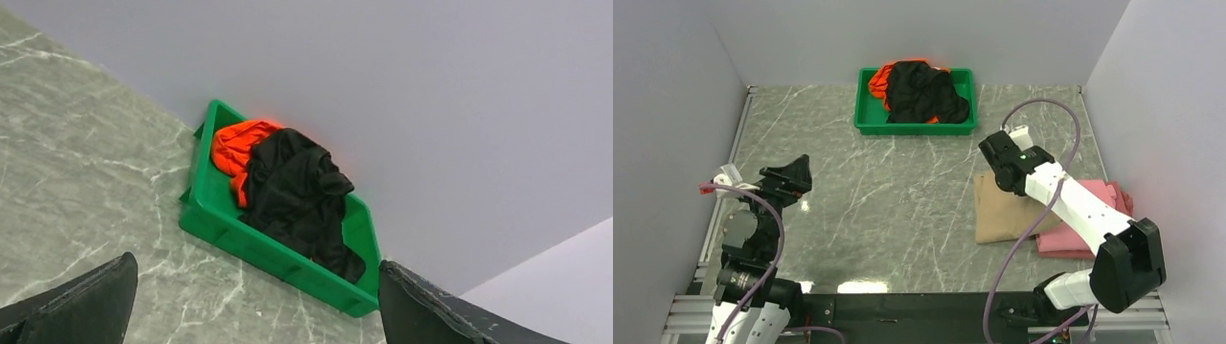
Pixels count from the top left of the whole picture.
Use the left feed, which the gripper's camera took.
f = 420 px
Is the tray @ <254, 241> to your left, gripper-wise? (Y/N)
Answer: Y
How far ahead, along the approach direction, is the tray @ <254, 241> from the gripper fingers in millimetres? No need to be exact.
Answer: 237
